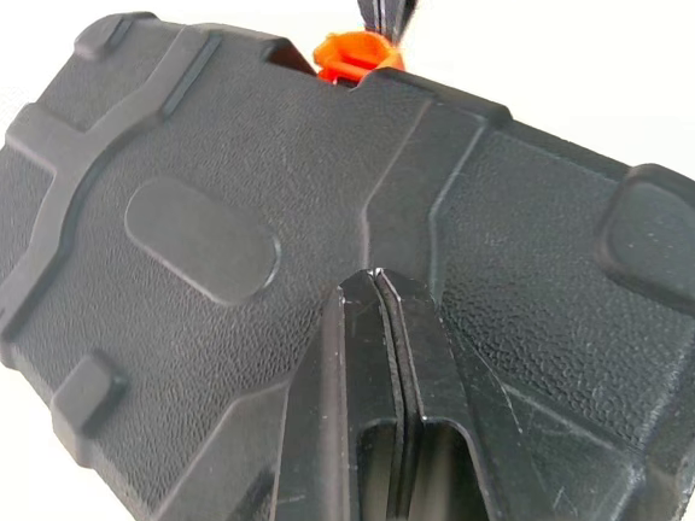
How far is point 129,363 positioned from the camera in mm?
135

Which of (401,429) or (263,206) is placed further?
(263,206)

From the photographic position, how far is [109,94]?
18.4 centimetres

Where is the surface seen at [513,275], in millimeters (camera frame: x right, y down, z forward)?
(38, 4, 112)

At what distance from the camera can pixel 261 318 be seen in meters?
0.121

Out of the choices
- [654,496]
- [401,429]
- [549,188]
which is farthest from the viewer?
[549,188]

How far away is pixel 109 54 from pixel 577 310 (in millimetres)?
200

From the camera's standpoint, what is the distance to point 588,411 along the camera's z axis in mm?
99

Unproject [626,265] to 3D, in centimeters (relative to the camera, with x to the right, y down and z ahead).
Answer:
(6.2, 0.1, 10.7)

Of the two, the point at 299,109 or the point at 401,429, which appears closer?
the point at 401,429

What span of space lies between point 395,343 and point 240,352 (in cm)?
5.9

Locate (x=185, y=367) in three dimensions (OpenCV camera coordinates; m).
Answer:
(-0.044, 0.029, 0.127)

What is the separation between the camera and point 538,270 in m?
0.111

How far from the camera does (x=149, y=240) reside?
14.6cm

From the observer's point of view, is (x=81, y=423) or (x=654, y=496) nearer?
(x=654, y=496)

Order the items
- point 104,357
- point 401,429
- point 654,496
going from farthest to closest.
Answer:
point 104,357, point 654,496, point 401,429

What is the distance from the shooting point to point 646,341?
10.2cm

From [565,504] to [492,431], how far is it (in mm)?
47

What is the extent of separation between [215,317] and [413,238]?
5.6 centimetres

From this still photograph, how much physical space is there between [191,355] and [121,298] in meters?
0.036

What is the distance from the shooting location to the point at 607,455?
9.5 centimetres

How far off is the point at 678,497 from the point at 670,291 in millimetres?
41

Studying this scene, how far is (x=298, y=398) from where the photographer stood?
6.5 cm
